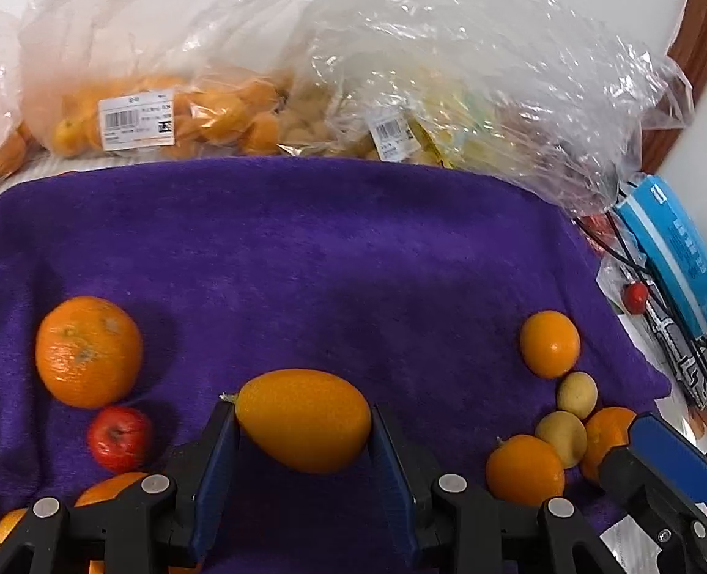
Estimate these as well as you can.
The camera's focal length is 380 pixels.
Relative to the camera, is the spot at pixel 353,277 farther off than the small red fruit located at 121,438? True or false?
true
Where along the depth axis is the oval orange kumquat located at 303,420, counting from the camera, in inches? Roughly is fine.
4 in
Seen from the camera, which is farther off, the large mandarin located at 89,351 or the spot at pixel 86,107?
the spot at pixel 86,107
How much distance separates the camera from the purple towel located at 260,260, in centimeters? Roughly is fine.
18 cm
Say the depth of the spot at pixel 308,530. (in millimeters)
113 mm
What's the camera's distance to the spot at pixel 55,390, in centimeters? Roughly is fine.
10 cm
